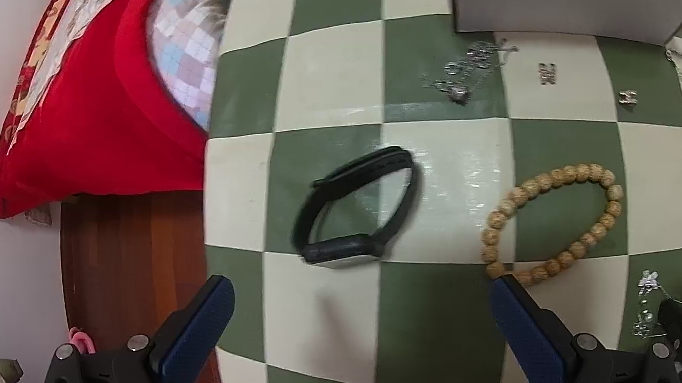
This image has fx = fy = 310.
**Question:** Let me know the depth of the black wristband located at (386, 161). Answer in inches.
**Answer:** The depth is 6.5in.

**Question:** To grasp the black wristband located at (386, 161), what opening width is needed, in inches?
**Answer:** Close to 2.1in.

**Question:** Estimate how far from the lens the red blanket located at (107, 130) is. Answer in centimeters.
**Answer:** About 31.2cm from the camera.

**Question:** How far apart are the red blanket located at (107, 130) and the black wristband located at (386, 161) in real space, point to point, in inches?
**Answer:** Best guess: 15.7in.

